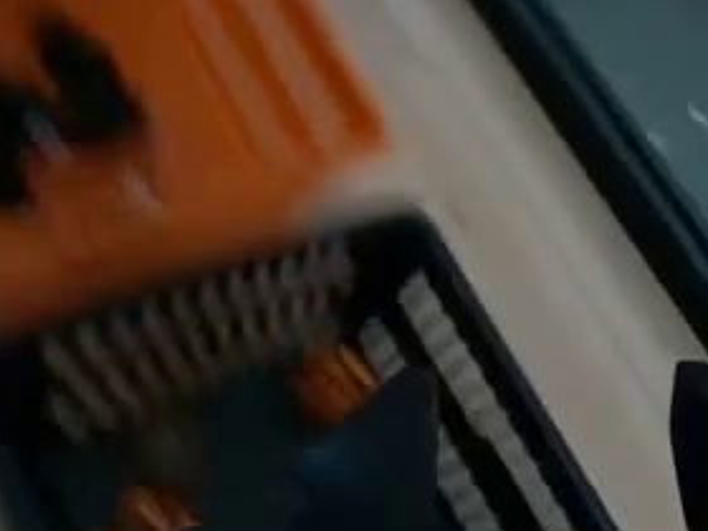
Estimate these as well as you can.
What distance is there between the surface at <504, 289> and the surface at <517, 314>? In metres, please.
0.01 m.
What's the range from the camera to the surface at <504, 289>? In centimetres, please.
28 cm.
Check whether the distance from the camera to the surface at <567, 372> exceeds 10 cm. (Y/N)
Y.
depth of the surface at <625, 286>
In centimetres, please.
30 cm.
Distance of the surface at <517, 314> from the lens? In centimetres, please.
28 cm.
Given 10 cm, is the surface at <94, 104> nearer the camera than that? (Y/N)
N.
